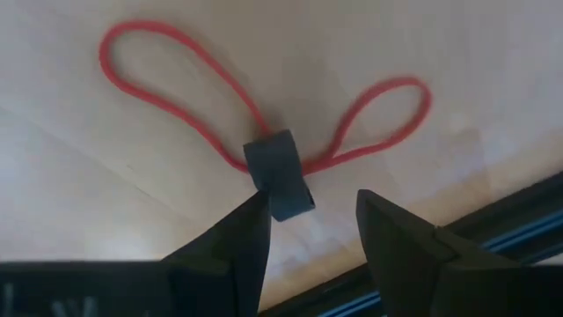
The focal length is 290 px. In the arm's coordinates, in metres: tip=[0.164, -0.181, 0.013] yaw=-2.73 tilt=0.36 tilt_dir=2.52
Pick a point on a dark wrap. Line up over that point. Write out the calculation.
Dark wrap: at (280, 177)
Where the gripper would land: (305, 197)
Gap right in the image ≈ -0.010 m
Gap up in the image ≈ 0.010 m
Image right, in the arm's axes = (cos(yaw), sin(yaw)) = (cos(-2.73), sin(-2.73)) = (-0.916, -0.400)
Image up, in the arm's axes = (-sin(yaw), cos(yaw)) = (0.400, -0.916)
Move = gap right × image right + gap up × image up = -0.010 × (-0.916, -0.400) + 0.010 × (0.400, -0.916) = (0.013, -0.005) m
New position = tip + move = (0.164, -0.181) + (0.013, -0.005) = (0.177, -0.186) m
Distance to move = √(0.013² + (-0.005)²) = 0.014 m
Lined up before the move (within 0.02 m)? 0.014 < 0.02, so yes
